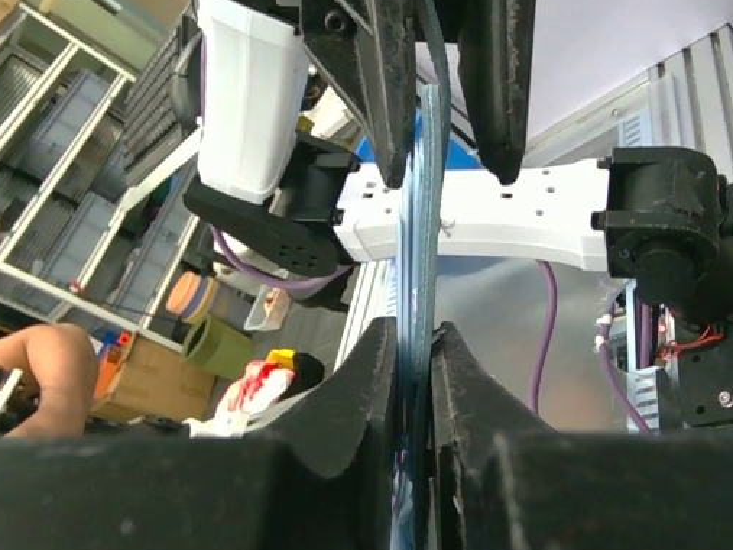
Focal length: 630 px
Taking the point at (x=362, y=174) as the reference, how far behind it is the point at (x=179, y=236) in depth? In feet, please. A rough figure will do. 11
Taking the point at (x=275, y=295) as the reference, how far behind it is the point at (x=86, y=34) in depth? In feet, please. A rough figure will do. 2
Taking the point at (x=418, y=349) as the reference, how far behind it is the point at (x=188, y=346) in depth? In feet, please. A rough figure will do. 11
